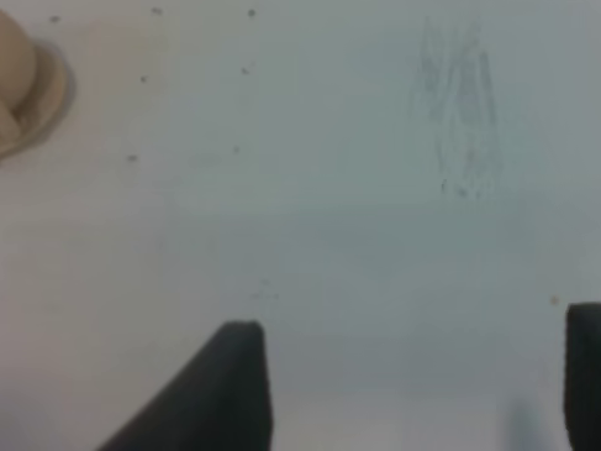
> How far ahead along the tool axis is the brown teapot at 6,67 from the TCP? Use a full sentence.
The brown teapot at 6,67 lies ahead of the gripper tips, along the gripper axis, by 0.289m.
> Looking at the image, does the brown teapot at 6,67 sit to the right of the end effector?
No
